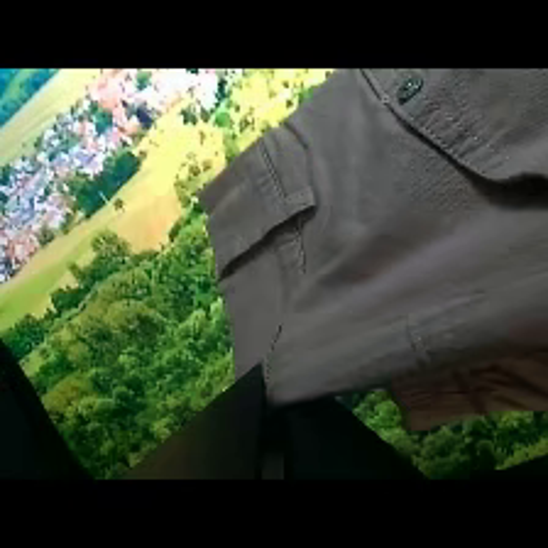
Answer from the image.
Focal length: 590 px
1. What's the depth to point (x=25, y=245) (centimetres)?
approximately 37.1 centimetres
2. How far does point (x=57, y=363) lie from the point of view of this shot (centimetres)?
approximately 36.5 centimetres
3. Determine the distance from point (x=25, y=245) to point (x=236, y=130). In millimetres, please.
approximately 157 millimetres
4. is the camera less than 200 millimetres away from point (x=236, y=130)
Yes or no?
no
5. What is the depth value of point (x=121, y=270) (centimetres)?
approximately 34.9 centimetres
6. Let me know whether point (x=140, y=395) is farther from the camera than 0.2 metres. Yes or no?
yes
